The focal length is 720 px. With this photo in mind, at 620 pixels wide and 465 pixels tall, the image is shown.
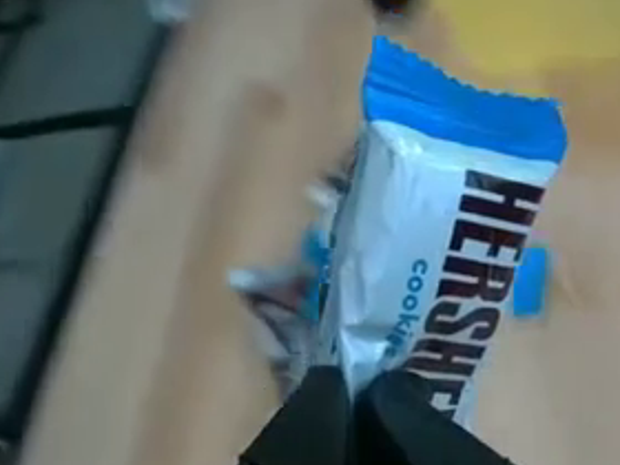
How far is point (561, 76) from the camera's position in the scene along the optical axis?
0.325 meters

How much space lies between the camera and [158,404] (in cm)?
31.8

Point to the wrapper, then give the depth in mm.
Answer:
[426,238], 100 mm

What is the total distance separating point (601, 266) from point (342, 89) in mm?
171

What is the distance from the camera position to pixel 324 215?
0.334m

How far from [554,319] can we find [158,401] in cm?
17.4

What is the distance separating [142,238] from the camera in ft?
1.262

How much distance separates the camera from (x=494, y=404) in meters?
0.255

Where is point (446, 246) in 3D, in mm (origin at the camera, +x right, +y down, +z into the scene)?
(19, 2, 101)

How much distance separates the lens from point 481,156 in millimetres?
101

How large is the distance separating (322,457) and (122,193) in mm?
357

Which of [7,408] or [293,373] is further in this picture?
[7,408]

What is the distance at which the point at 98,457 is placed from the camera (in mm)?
315

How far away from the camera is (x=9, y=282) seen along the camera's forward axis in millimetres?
420

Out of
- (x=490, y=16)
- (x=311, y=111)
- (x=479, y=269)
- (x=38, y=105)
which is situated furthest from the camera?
(x=38, y=105)

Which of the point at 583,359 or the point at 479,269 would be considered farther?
the point at 583,359

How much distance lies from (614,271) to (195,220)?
0.671 feet

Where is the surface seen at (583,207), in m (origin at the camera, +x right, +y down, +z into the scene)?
(0.107, -0.009, 0.285)
